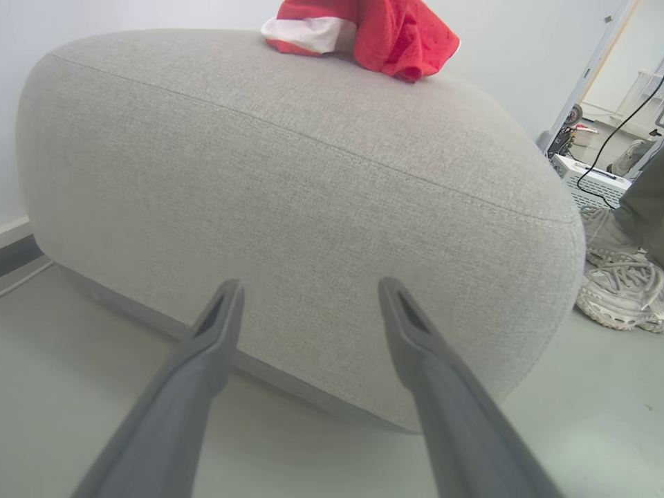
> Q: distance between the spot at pixel <653, 268> and the spot at pixel <521, 198>?
1: 144.9cm 2: 276.6cm 3: 528.0cm 4: 75.9cm
4
> Q: distance between the spot at pixel <434, 243> and the spot at pixel <629, 225>?
1: 101.0cm 2: 148.7cm
1
> Q: distance between the spot at pixel <39, 112> and the spot at pixel <357, 79>?
1: 12.0cm 2: 7.6cm 3: 29.6cm 4: 18.8cm
3
> Tell me the distance from the viewpoint to the spot at pixel <357, 79>.
1: 32.3cm 2: 21.5cm
1
> What's the depth of the spot at pixel <653, 268> in this frame?
1: 73.7cm 2: 20.7cm 3: 39.1cm 4: 139.2cm
1
